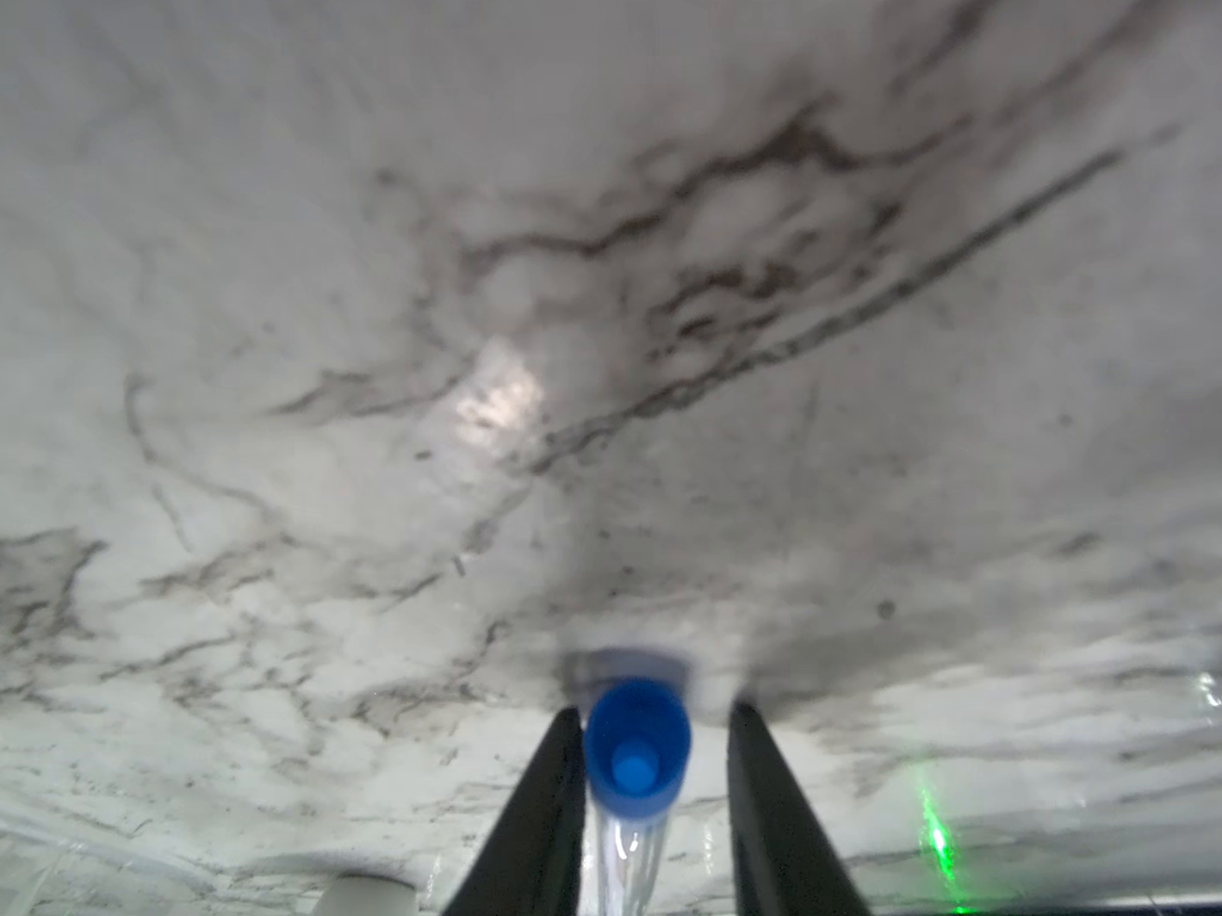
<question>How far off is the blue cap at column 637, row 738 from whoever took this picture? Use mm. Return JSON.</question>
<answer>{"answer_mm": 84}</answer>
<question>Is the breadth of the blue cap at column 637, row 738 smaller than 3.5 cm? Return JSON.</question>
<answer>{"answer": true}</answer>
